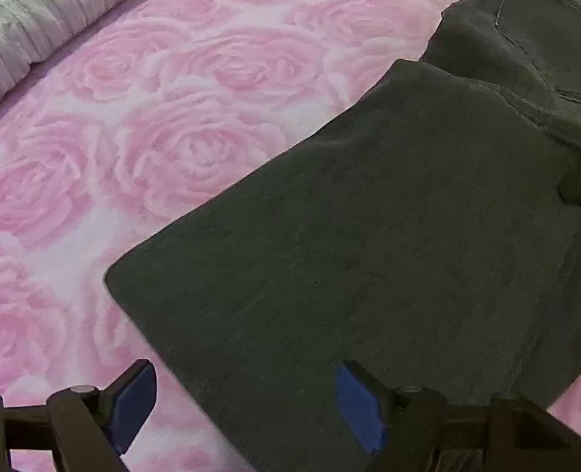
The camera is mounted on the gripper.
1. Find the depth of pixel [42, 224].
~281 millimetres
2. Between pixel [140, 201] and pixel [293, 225], how far is it?
~113 millimetres
3. What's the distance from my viewpoint to pixel [293, 225]?
~241 millimetres
4. distance camera pixel [445, 328]
~200 millimetres
5. What's the 3D distance pixel [248, 106] to pixel [429, 58]?
~152 millimetres
6. distance from camera to pixel [248, 106]?
~329 millimetres
7. Guess how far pixel [193, 365] is from the lens.
~209 millimetres
8. Determine the distance from pixel [193, 365] to pixel [445, 328].
~125 millimetres
